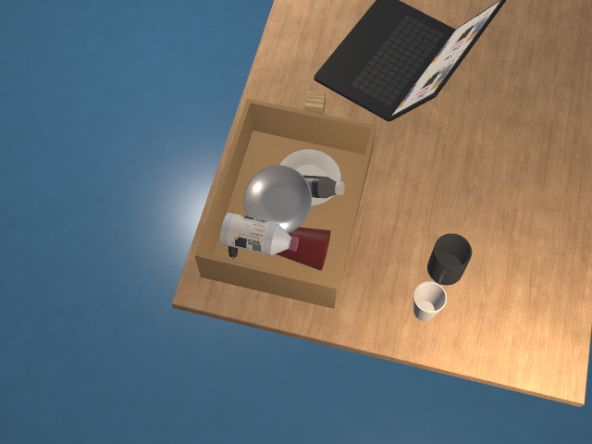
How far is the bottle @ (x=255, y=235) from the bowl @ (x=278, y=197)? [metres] 0.14
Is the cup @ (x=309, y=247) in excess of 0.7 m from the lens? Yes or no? Yes
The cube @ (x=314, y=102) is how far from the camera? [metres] 1.89
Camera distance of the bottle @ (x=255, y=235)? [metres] 1.62
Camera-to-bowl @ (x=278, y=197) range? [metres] 1.72
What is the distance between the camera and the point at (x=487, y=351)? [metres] 1.67
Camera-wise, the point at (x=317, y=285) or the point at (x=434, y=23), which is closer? point at (x=317, y=285)
